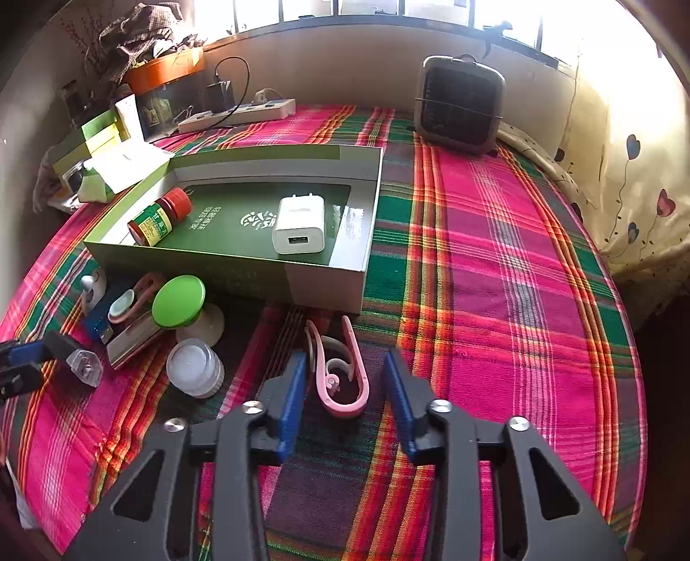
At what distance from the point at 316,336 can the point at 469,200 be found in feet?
0.655

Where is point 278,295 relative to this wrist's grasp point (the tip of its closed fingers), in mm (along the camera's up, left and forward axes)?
(33, 37, 16)

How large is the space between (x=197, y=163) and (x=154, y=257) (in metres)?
0.162

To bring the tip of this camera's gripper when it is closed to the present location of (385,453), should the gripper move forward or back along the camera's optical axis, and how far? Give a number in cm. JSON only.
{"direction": "back", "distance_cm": 2.8}

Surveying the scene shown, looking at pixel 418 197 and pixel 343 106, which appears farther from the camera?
pixel 343 106

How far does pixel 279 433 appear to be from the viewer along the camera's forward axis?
2.77 inches

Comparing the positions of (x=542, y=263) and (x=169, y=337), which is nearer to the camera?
(x=169, y=337)

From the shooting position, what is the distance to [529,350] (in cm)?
12.8

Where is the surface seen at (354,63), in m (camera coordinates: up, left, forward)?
(0.480, -0.024, 0.411)

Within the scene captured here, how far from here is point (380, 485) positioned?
92mm

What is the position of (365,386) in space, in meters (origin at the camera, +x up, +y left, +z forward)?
(-0.040, -0.009, 0.105)

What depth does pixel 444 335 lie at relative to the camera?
0.452 feet

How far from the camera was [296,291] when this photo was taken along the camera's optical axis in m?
0.139

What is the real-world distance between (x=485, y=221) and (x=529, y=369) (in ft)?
0.449

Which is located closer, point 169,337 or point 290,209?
point 169,337

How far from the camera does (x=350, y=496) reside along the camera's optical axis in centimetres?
8.9

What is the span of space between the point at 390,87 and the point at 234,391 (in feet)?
1.918

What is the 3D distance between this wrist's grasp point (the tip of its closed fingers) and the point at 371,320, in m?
0.028

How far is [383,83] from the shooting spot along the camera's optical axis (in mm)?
427

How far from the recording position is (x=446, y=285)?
6.26 inches

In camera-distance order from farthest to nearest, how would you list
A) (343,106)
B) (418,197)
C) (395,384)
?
(343,106) > (418,197) > (395,384)

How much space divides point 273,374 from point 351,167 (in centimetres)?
18.9

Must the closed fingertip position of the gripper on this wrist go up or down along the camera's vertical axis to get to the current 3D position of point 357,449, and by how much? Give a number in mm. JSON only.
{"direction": "down", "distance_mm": 35}

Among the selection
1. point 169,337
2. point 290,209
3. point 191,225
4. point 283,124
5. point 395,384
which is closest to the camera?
point 395,384

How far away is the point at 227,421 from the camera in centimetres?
6.9

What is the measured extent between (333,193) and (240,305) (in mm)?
127

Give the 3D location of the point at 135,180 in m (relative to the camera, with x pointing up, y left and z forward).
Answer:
(0.156, 0.297, 0.268)
